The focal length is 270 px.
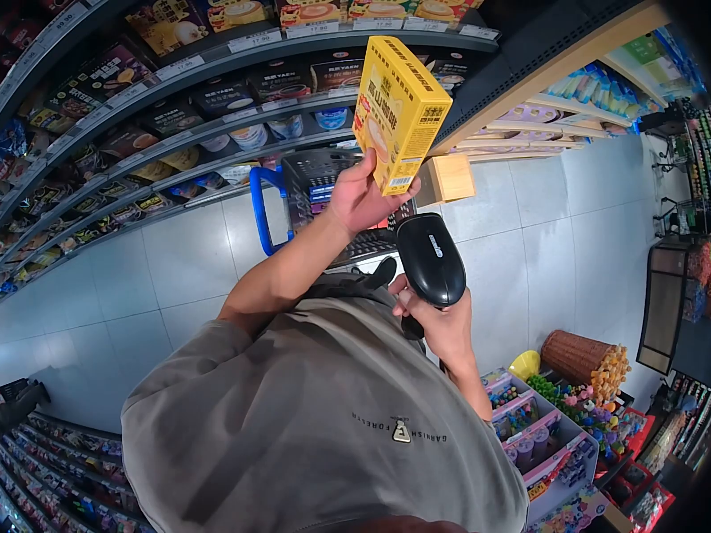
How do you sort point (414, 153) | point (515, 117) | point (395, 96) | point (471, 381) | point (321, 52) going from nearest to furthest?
point (395, 96)
point (414, 153)
point (471, 381)
point (321, 52)
point (515, 117)

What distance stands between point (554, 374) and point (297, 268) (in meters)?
2.140

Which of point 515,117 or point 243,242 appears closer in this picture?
point 515,117

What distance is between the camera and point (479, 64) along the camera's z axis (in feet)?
1.734

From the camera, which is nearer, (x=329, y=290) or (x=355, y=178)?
(x=355, y=178)

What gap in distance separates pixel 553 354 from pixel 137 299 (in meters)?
2.757

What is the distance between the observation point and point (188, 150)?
0.797 m

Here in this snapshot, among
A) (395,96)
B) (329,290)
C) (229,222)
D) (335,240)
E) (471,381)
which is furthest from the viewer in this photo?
(229,222)

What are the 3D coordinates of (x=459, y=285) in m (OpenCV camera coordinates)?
(0.109, 0.019, 0.271)

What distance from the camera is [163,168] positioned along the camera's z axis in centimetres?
80.9

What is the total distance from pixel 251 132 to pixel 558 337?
2.171 m

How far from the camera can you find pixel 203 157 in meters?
0.892

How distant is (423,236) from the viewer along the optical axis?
0.278 metres

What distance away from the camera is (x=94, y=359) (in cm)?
118.0

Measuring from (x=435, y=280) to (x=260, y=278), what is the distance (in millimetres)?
251

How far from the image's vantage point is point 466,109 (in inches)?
27.51

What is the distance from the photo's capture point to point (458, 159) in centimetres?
109.8

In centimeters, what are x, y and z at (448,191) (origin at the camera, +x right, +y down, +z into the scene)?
(40.1, -31.4, 108.4)

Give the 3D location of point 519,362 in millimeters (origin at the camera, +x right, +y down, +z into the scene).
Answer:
(1209, 686, 1642)

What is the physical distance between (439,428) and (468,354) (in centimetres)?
10.0

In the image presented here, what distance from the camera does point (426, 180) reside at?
1.196 meters

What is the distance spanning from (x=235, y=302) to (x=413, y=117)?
340mm

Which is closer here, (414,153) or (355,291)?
(414,153)
